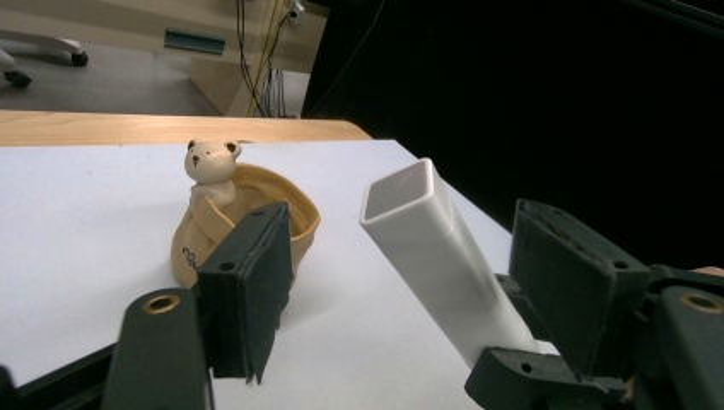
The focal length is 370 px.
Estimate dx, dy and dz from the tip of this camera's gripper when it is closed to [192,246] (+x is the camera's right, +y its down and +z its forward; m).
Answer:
(-0.111, 0.019, 0.107)

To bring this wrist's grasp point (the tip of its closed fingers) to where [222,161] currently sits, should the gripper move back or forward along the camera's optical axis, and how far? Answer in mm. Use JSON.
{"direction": "forward", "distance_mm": 90}

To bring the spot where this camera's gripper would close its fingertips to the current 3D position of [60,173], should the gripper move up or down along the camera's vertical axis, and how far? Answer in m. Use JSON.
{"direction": "up", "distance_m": 0.031}

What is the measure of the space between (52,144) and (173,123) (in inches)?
5.02

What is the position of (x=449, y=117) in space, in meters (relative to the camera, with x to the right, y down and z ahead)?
(0.326, -0.320, 1.352)

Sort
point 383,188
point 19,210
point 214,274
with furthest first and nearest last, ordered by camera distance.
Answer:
point 19,210
point 383,188
point 214,274

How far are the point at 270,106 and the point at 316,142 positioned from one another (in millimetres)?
1330

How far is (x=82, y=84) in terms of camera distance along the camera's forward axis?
1497mm

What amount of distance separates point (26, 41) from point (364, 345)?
2.016 metres

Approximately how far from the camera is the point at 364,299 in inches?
11.84

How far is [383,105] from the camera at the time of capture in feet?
5.205

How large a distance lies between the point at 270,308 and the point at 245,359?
0.046ft

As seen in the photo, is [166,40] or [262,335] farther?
[166,40]

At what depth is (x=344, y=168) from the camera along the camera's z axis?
473mm

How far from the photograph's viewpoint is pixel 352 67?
138.7 cm

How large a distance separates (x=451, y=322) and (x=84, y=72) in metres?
1.998

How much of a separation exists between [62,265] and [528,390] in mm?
260

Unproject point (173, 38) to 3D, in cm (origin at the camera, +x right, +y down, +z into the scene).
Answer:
(-64.6, -57.2, 126.4)

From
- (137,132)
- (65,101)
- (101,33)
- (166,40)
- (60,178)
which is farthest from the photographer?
(65,101)

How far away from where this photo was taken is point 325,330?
10.32 inches

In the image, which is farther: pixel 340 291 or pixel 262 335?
pixel 340 291

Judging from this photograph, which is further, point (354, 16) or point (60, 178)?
point (354, 16)

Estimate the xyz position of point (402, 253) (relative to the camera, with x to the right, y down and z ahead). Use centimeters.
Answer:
(1.1, 1.3, 9.5)

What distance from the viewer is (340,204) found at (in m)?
0.403

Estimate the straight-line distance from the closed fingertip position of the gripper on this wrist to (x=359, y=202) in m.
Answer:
0.308

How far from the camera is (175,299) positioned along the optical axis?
0.223 ft

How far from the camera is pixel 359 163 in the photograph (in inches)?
19.74
